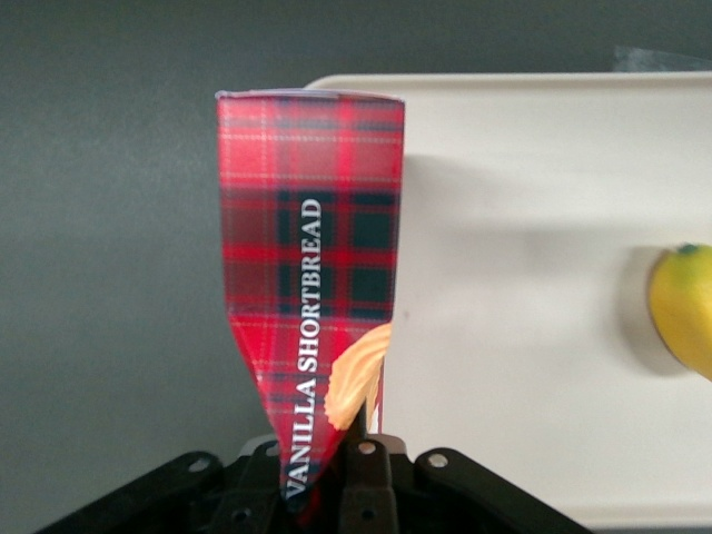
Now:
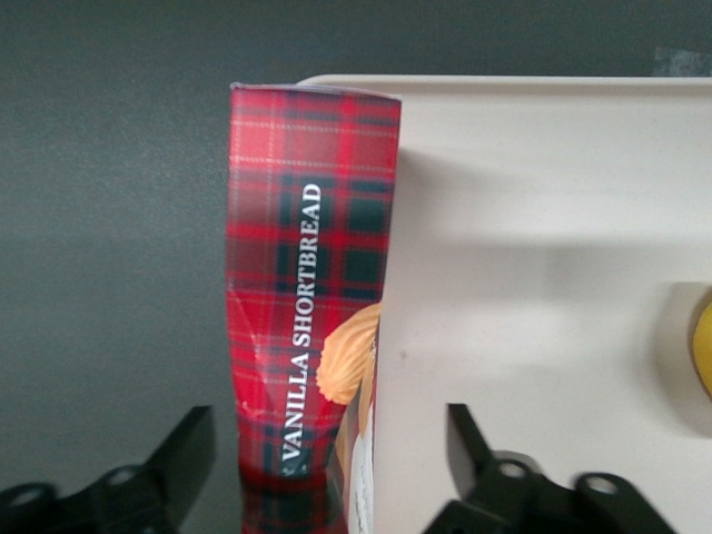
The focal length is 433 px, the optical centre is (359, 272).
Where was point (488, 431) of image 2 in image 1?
[481, 387]
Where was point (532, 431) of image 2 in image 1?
[518, 380]
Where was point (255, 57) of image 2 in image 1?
[266, 59]
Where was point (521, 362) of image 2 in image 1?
[507, 322]
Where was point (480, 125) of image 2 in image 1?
[468, 116]
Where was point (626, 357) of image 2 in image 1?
[596, 314]
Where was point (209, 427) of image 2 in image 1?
on the gripper
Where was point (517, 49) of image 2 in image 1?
[499, 48]
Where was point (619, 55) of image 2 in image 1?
[585, 52]
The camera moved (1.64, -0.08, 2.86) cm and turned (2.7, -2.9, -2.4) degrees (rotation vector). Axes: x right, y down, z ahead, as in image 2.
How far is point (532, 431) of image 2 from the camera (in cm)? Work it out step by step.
In image 1: (518, 380)
Lens distortion: small
With the camera's turn undone = (518, 380) rotated by (-2.7, 2.9, 2.4) degrees = (540, 412)
Disparity in y = 412 - 431 = -19 px
Pixels from centre = 412 - 272 = 140 px
Depth = (focal length * move down - pixels from centre * move ahead) / disparity = (433 * (-0.08) - 140 * 2.86) / (-19) = (-34.64 - 400.4) / (-19) = -435.04 / (-19) = 22.9 cm
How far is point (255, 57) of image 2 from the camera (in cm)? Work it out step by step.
In image 1: (266, 59)
Lens distortion: small
With the camera's turn undone = (266, 59) rotated by (-2.7, 2.9, 2.4) degrees = (299, 82)
Disparity in x = 299 - 255 = 44 px
Pixels from centre = 299 - 359 = -60 px
Depth = (focal length * move right - pixels from centre * move ahead) / disparity = (433 * 1.64 - (-60) * 2.86) / 44 = (710.12 - (-171.6)) / 44 = 881.72 / 44 = 20.0 cm
